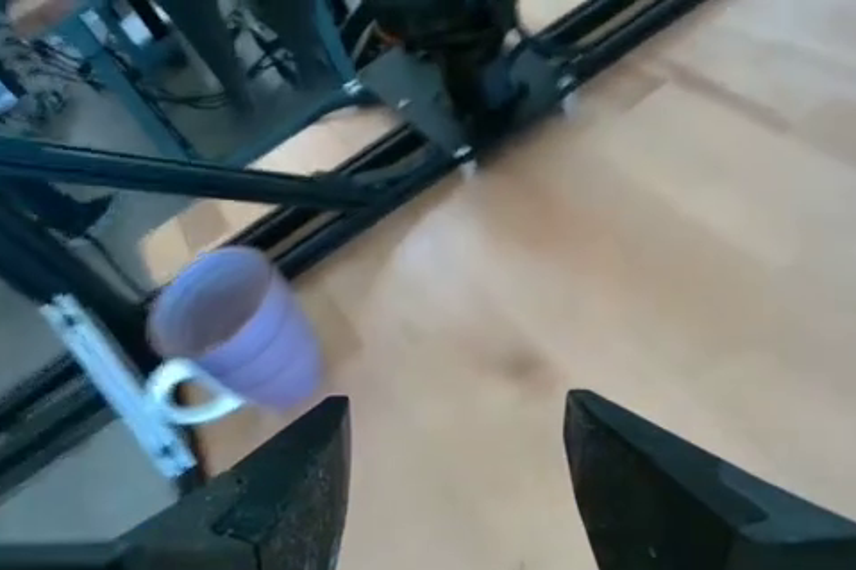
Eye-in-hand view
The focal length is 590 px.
- breadth of the pale purple mug (inches): 4
- depth reading for the pale purple mug (inches): 14
